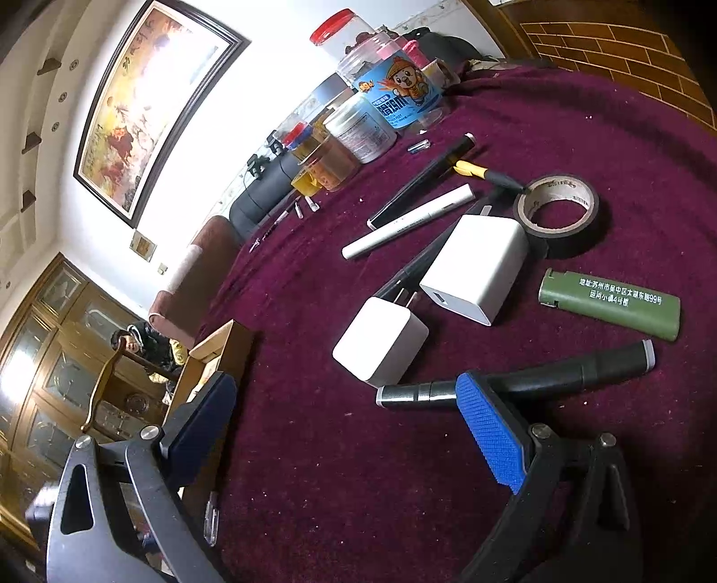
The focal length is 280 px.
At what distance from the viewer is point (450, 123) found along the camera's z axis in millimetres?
303

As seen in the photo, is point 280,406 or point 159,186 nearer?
point 280,406

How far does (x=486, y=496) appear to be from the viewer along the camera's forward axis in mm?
83

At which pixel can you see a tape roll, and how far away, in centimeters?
(558, 211), 13.1 centimeters

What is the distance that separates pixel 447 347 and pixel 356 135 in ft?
1.233

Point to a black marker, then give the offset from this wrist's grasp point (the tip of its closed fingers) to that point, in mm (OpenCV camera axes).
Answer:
(516, 377), offset (71, -1, -33)

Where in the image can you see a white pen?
[408,222]

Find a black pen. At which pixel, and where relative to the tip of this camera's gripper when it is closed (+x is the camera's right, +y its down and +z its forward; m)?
(421, 182), offset (0.075, -0.146, 0.120)

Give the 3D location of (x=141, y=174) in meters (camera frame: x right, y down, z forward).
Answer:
(-1.586, -0.931, 1.571)

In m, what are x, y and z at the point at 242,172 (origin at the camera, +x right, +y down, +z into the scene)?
(-0.683, -0.810, 1.635)

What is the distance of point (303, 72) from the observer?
3.926 feet

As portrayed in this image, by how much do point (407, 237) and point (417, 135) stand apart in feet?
0.752

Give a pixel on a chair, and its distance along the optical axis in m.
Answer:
[193,278], 1.460 m

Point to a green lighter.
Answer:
(610, 303)

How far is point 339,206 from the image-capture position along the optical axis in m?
0.408

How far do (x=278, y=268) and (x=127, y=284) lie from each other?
3022 mm

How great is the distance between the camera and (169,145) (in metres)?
1.446

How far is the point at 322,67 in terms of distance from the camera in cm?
117.4

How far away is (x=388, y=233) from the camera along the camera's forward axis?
244mm

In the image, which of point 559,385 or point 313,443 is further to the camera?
point 313,443

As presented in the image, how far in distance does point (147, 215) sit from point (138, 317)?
4.835ft

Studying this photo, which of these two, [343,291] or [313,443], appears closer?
[313,443]

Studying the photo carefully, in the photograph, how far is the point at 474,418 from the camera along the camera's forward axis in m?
0.088
